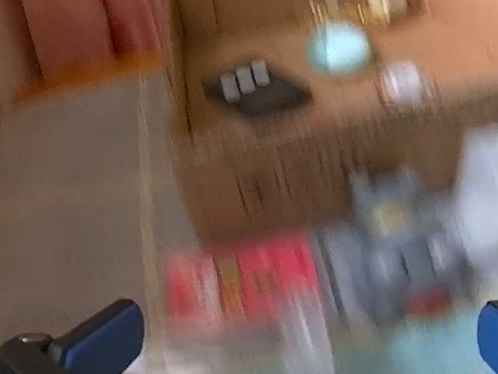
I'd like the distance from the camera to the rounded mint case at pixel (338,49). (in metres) 0.384
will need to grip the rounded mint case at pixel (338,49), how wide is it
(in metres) 0.050
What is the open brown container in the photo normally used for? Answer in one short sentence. It is normally used for storing or carrying things.
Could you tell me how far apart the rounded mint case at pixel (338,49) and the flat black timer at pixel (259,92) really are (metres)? 0.076
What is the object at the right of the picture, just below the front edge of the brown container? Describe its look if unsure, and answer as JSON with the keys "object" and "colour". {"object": "blurry figure-like item with two points on top", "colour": "grey"}
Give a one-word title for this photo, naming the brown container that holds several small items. Box
